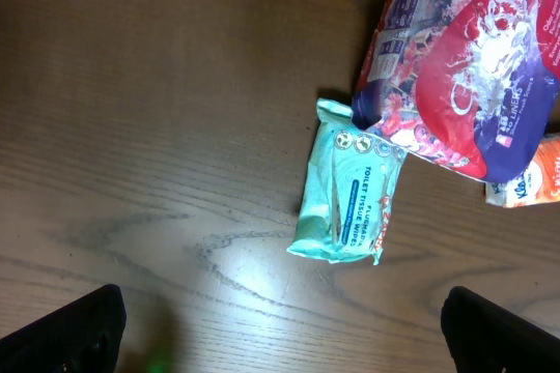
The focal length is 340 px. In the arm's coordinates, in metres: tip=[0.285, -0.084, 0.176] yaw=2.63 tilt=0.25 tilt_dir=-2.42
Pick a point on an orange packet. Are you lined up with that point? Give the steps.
Orange packet: at (554, 180)
Going straight down, the gripper lands at: (261, 177)
Error right in the image ≈ 0.227 m
Error up in the image ≈ 0.002 m
Image right, in the arm's axes = (cos(yaw), sin(yaw)) = (cos(2.63), sin(2.63)) = (-0.872, 0.490)
Image up, in the arm's axes = (-sin(yaw), cos(yaw)) = (-0.490, -0.872)
Move = error right × image right + error up × image up = 0.227 × (-0.872, 0.490) + 0.002 × (-0.490, -0.872) = (-0.199, 0.109) m
Goal = tip + move = (0.285, -0.084) + (-0.199, 0.109) = (0.086, 0.025) m
Length of the move = √((-0.199)² + 0.109²) = 0.227 m
Lined up (within 0.02 m)? 0.227 ≥ 0.02, so no
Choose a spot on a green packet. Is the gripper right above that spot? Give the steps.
Green packet: at (356, 162)
Going straight down, the gripper lands at: (261, 177)
Error right in the image ≈ 0.068 m
Error up in the image ≈ 0.018 m
Image right, in the arm's axes = (cos(yaw), sin(yaw)) = (cos(2.63), sin(2.63)) = (-0.872, 0.490)
Image up, in the arm's axes = (-sin(yaw), cos(yaw)) = (-0.490, -0.872)
Move = error right × image right + error up × image up = 0.068 × (-0.872, 0.490) + 0.018 × (-0.490, -0.872) = (-0.068, 0.018) m
Goal = tip + move = (0.285, -0.084) + (-0.068, 0.018) = (0.217, -0.066) m
Length of the move = √((-0.068)² + 0.018²) = 0.070 m
Lined up (within 0.02 m)? 0.070 ≥ 0.02, so no
